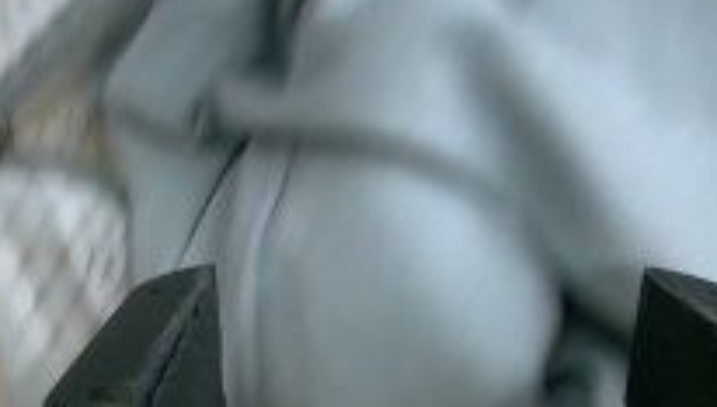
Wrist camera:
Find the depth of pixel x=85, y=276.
~0.123 meters.
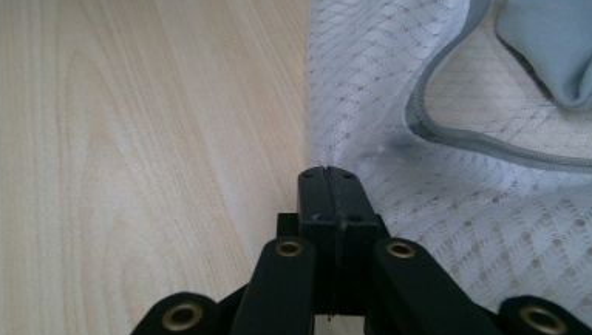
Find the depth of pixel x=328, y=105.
~0.113 meters.
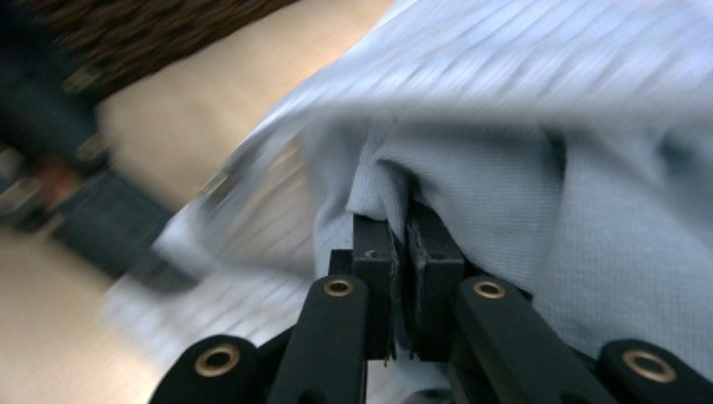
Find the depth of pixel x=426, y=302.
~0.074 meters.
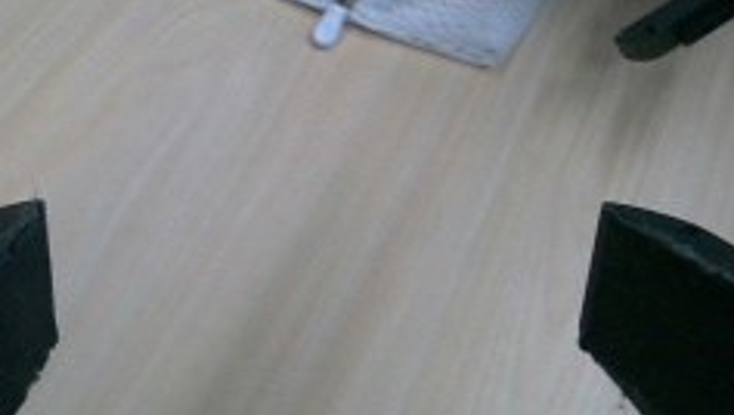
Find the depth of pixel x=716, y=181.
~0.295 meters.
